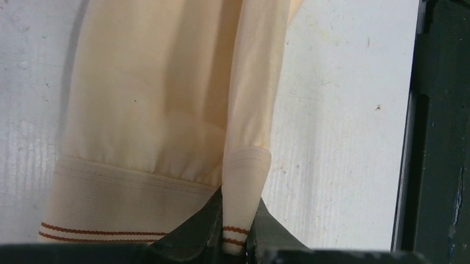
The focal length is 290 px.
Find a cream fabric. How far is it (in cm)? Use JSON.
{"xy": [178, 59], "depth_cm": 14.4}
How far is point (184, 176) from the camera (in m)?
0.151
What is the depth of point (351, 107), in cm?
21.1
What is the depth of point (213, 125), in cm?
15.6
